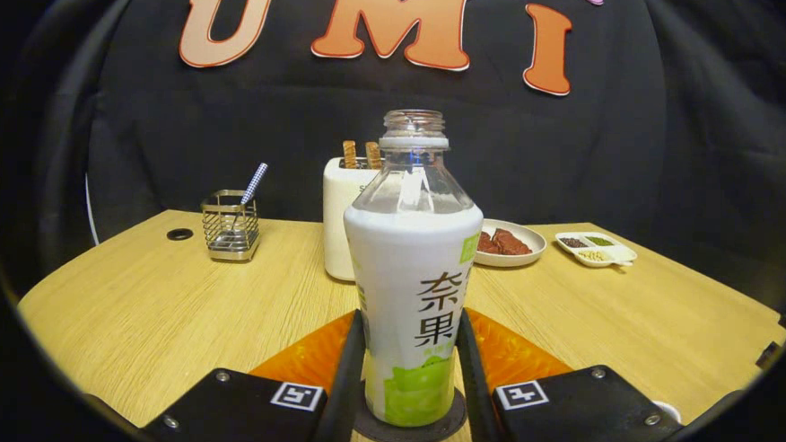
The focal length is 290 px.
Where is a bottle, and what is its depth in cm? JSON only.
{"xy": [414, 219], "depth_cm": 9.5}
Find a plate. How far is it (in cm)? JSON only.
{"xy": [617, 251], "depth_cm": 46.6}
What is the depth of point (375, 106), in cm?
57.5
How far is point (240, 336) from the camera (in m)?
0.222
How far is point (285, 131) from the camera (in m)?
0.556
